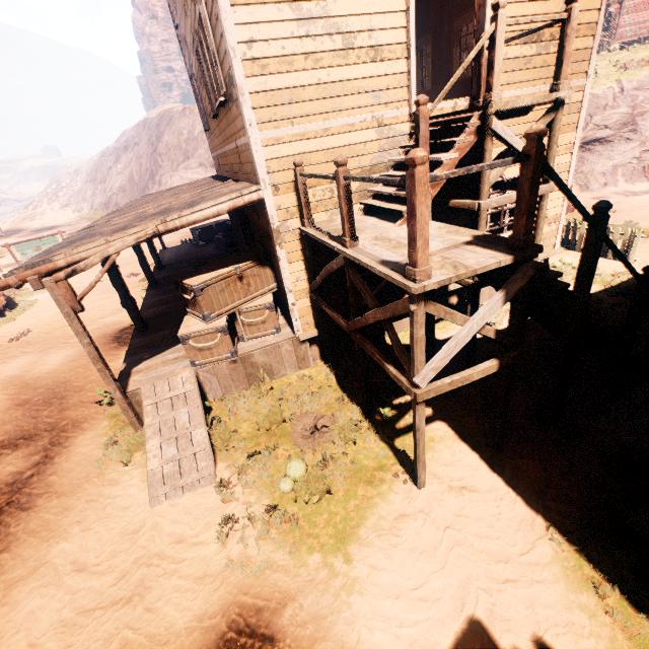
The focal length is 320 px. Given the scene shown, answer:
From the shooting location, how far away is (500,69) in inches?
182

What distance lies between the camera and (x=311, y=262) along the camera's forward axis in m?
6.60

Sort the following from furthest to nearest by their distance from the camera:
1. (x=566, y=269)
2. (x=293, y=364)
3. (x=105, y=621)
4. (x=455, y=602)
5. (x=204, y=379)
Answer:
(x=566, y=269) → (x=293, y=364) → (x=204, y=379) → (x=105, y=621) → (x=455, y=602)

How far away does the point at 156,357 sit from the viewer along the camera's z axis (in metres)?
7.66

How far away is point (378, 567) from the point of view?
13.5 feet

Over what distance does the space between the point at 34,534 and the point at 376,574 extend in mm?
5484

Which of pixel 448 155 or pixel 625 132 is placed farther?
pixel 625 132

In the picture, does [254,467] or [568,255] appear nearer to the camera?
[254,467]

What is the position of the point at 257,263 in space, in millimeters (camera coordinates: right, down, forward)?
(-1506, -1370, 7246)

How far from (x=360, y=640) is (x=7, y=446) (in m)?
8.35

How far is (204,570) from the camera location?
4.39 metres

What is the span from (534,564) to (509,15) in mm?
9217

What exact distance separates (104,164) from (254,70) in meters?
72.7

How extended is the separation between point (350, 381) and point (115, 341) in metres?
8.62

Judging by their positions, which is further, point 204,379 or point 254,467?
point 204,379

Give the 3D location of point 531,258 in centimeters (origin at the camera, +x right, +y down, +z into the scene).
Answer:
(237, -76, 371)

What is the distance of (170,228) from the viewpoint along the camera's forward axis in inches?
224

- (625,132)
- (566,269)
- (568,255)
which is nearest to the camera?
(566,269)

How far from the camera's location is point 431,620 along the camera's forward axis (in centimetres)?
359

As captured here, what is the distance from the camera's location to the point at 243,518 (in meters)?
4.81

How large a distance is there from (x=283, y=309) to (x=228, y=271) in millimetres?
1874

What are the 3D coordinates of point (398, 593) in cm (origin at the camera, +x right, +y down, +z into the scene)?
(87, 319, 385)

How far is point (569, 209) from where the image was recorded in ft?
49.9
